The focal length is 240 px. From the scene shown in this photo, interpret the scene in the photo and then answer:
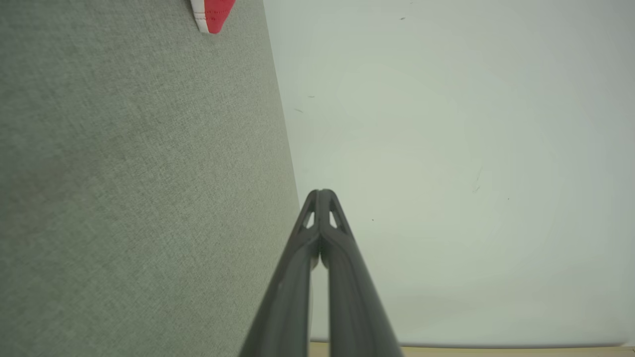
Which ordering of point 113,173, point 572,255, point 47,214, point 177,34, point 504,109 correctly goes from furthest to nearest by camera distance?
point 572,255
point 504,109
point 177,34
point 113,173
point 47,214

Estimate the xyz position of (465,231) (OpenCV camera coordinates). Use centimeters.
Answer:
(42.6, 12.1, 68.7)

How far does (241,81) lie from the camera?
0.883ft

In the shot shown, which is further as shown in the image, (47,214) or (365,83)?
(365,83)

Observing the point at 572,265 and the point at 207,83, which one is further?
the point at 572,265

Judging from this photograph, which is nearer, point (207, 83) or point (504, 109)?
point (207, 83)

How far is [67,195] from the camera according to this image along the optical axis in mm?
110

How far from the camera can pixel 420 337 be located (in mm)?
926

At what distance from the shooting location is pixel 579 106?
49.9 cm

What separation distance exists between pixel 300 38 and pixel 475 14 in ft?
1.128

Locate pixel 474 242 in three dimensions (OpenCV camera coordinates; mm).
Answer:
(460, 156, 700)

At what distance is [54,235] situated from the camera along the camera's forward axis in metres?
0.105

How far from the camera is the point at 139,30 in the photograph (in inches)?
5.50

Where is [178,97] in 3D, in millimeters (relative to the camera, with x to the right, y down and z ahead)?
(-101, -67, 174)

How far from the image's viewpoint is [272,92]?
389 millimetres

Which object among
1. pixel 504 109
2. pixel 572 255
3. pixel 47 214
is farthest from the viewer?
pixel 572 255

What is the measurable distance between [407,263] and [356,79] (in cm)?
57.3

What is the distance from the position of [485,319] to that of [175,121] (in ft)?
3.552

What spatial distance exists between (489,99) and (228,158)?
0.573 metres

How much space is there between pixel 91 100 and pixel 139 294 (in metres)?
0.117

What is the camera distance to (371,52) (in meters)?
0.503

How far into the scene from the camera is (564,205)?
23.93 inches

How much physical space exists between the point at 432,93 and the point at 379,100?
0.383 ft
